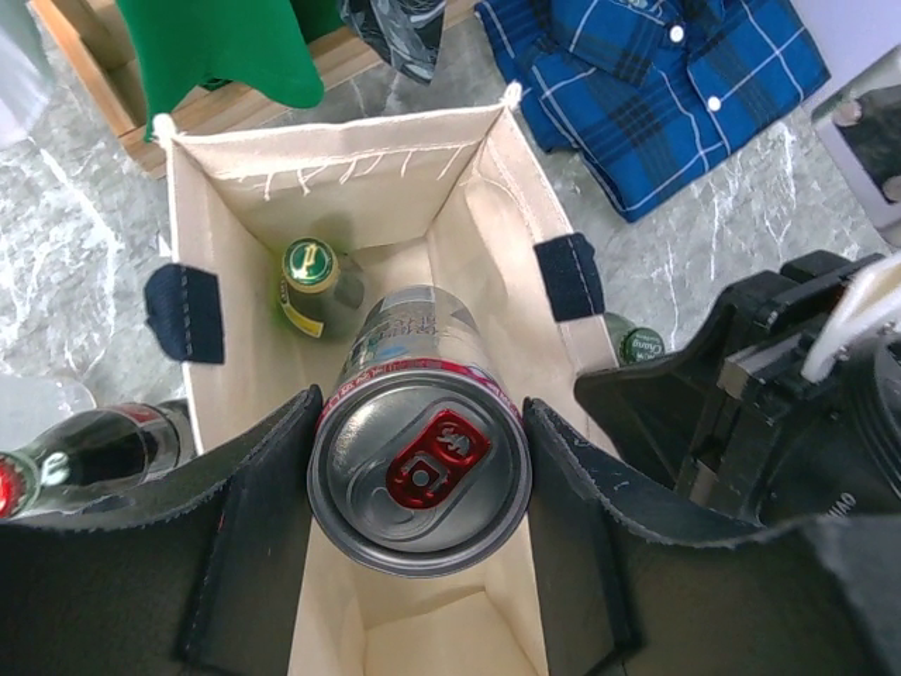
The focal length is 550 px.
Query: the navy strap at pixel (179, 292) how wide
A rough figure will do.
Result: 3 cm.
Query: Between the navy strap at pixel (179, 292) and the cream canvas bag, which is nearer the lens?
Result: The navy strap.
